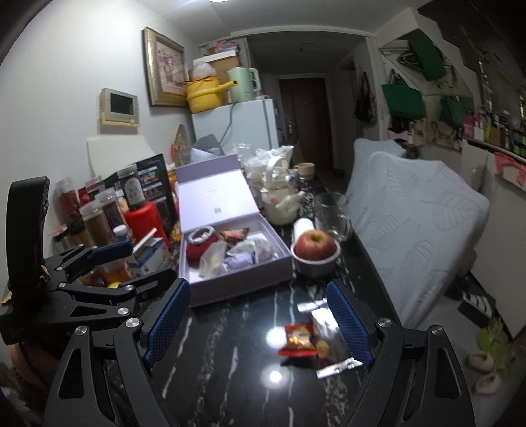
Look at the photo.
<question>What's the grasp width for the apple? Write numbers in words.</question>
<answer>eight centimetres</answer>
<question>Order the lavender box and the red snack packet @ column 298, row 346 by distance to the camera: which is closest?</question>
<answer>the red snack packet</answer>
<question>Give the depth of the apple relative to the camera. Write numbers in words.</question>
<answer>thirty-five centimetres</answer>
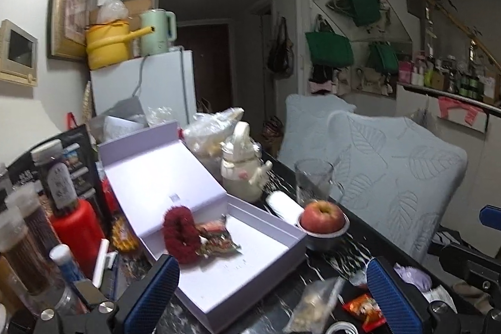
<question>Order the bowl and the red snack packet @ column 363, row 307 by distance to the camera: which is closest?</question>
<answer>the red snack packet</answer>
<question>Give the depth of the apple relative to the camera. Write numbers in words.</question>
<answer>forty centimetres</answer>
